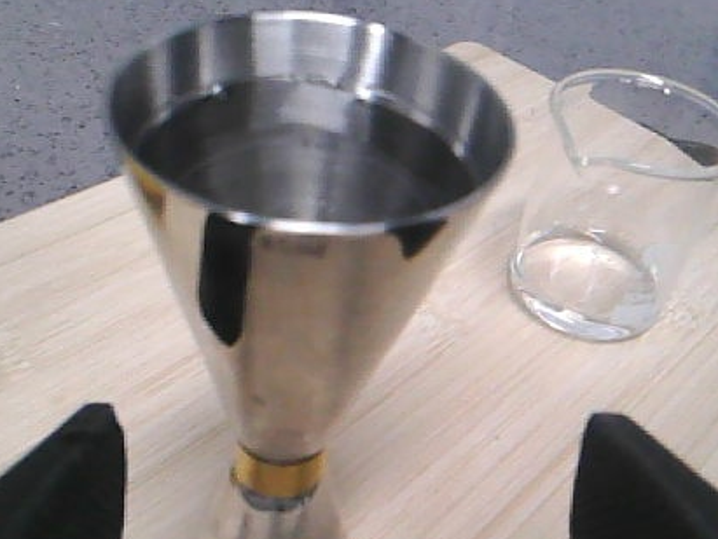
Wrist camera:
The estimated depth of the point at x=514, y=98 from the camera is 34.5 cm.
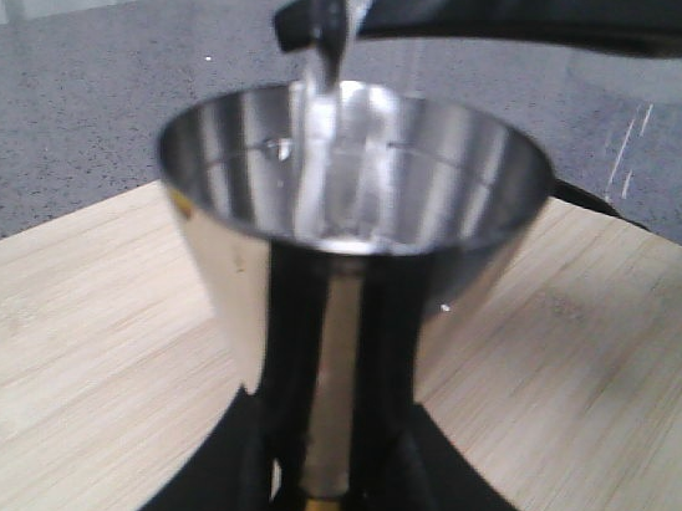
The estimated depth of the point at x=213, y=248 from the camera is 7.0 cm.
